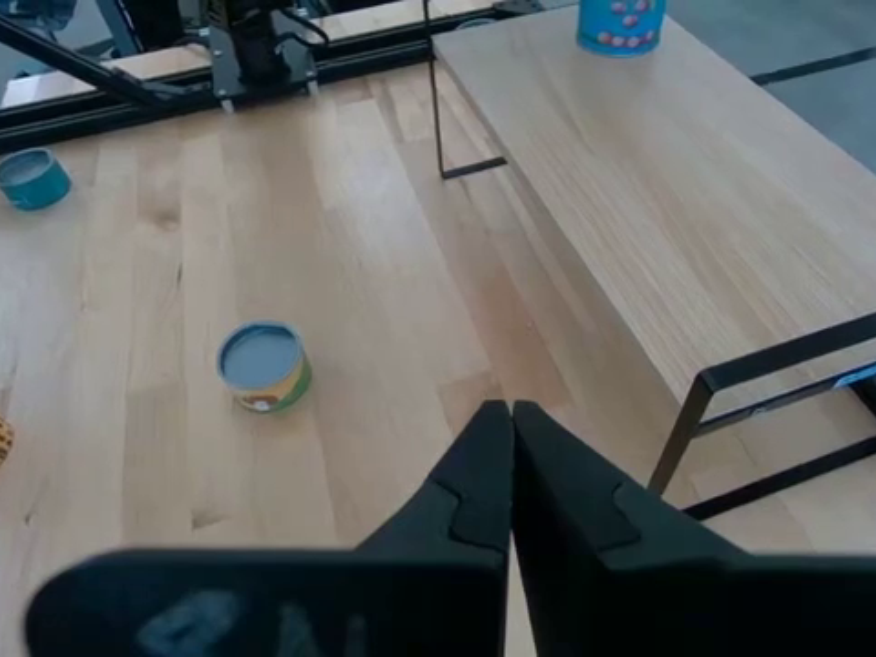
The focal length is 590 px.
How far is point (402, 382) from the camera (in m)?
0.462
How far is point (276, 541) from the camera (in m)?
0.389
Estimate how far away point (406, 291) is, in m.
0.523
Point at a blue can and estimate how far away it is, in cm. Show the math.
Position in the image: (636, 30)
Endpoints: (579, 28), (659, 28)
Size in the image = 659 - 579 = 80 px
Actual size ~ 6.2 cm
Distance from the camera = focal length * actual size / size in the image = 590 * 6.2 / 80 = 45.7 cm
